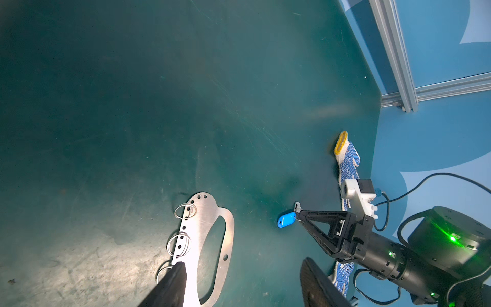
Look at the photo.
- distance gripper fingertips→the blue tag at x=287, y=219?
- 24.1 centimetres
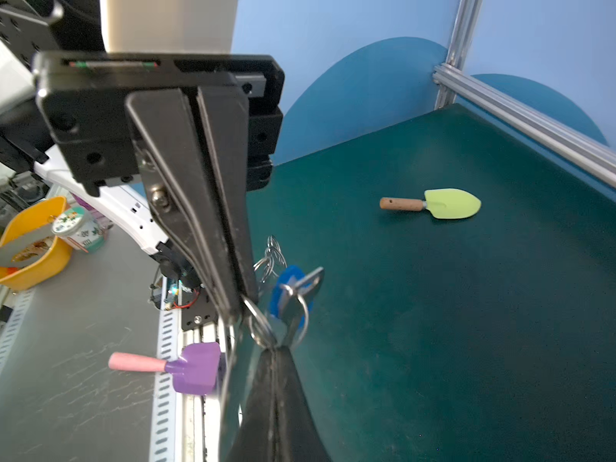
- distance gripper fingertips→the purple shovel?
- 40.0 centimetres
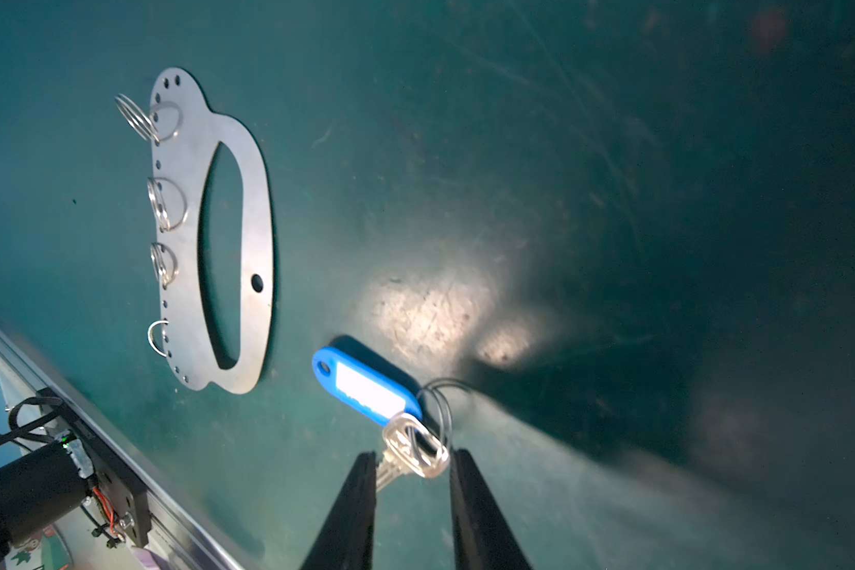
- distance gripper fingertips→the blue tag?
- 4.7 centimetres
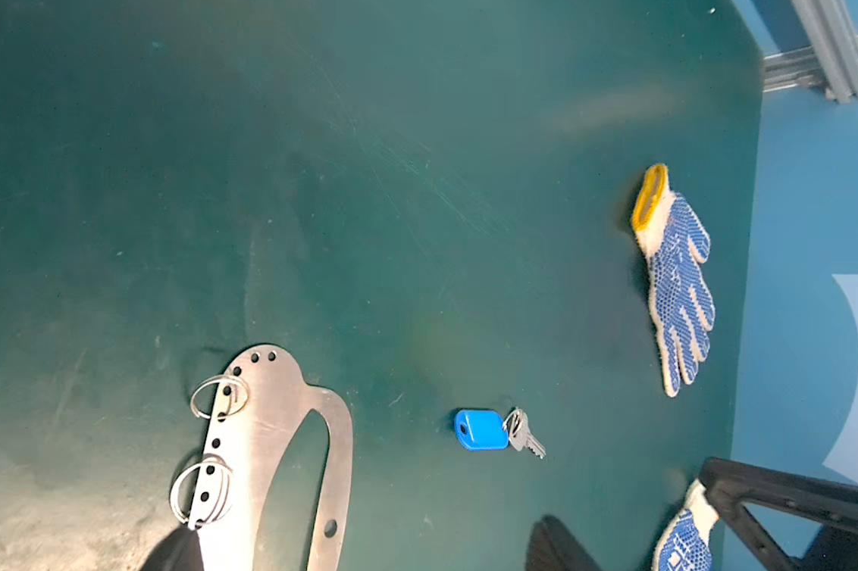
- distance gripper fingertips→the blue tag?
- 23.3 centimetres
